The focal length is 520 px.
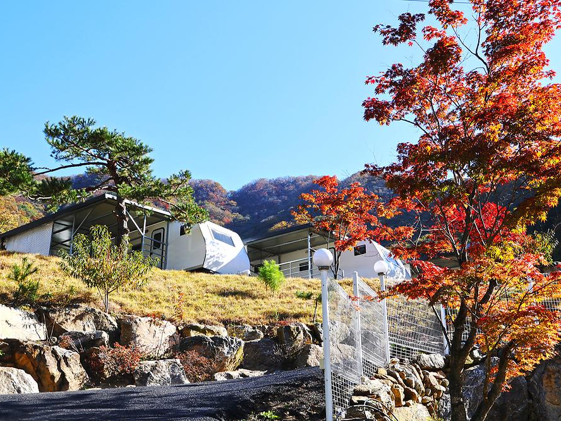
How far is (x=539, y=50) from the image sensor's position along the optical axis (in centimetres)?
720

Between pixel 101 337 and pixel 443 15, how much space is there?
898 centimetres

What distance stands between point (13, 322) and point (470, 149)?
10.6 metres

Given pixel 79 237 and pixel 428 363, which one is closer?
pixel 428 363

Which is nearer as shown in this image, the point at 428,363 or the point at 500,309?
the point at 500,309

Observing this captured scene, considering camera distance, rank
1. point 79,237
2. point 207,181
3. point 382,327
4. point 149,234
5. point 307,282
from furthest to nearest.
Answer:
point 207,181 → point 149,234 → point 307,282 → point 79,237 → point 382,327

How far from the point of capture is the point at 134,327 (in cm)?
1202

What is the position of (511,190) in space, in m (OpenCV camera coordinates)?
(3.18, -0.27, 7.23)

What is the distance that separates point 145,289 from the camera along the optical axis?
17.0 meters

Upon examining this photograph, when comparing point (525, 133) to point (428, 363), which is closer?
point (525, 133)

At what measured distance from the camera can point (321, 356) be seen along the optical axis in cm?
1076

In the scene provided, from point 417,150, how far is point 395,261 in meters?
19.9

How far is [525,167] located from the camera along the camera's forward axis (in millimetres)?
6431

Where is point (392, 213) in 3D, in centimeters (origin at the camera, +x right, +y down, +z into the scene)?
(238, 7, 1119)

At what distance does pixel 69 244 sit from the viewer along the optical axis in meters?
25.0

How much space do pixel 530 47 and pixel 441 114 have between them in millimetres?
1415

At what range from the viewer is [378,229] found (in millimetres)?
9202

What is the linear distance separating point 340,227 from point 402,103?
7.24 metres

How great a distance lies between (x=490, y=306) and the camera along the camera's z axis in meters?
6.63

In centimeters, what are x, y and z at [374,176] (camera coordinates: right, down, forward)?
(140, -51, 777)

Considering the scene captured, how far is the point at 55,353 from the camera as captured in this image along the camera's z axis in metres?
9.80

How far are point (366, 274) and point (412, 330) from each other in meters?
14.8

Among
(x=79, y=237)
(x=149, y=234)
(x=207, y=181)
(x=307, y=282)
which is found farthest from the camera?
(x=207, y=181)
